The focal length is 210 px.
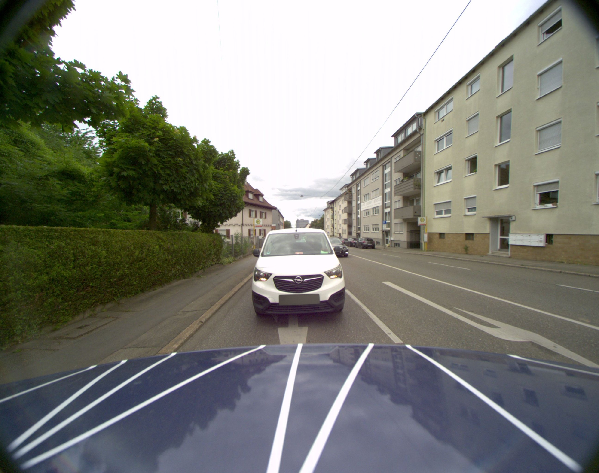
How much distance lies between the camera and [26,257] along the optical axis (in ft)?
9.59

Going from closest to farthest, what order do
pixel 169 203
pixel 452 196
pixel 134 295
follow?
pixel 134 295
pixel 169 203
pixel 452 196

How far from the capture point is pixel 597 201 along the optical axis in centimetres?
904

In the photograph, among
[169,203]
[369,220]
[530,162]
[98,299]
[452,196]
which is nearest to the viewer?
[98,299]

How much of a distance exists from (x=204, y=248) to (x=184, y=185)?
347cm

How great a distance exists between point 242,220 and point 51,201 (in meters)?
22.0

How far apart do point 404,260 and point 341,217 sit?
4552 cm

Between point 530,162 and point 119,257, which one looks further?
point 530,162

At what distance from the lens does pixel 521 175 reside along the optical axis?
39.2 ft

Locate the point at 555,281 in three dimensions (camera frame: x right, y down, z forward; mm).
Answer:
(8807, 1485, 7258)

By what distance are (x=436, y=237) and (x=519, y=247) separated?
276 inches

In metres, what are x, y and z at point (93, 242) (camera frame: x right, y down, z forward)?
(-3.94, 0.07, 4.00)

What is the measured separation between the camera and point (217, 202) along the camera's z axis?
9.33 metres

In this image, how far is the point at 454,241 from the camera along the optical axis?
17028 millimetres

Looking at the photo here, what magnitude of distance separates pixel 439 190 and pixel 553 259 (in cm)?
970

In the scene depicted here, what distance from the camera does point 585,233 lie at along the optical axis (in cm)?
933

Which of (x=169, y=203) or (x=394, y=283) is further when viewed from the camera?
(x=394, y=283)

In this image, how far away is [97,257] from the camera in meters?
3.93

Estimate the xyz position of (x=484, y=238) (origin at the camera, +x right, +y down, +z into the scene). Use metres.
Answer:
(12.56, 0.01, 14.34)

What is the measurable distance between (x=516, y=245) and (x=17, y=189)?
22.2 m

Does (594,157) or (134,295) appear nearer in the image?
(134,295)

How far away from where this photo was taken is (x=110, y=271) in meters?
4.17

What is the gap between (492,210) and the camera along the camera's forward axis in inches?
542
